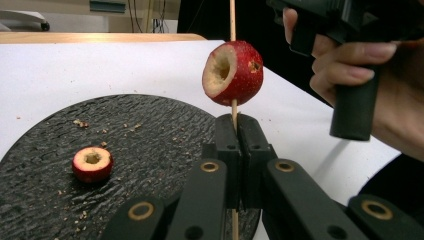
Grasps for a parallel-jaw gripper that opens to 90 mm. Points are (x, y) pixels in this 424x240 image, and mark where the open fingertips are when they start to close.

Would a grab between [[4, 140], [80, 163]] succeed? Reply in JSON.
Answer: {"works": false, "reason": "finger_hits_object"}

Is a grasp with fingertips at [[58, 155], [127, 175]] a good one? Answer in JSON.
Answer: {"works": true}

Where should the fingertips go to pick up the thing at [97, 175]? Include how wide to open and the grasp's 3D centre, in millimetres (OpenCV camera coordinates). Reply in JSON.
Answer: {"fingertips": [[54, 167], [125, 168]], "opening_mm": 51, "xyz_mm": [-99, 39, 178]}

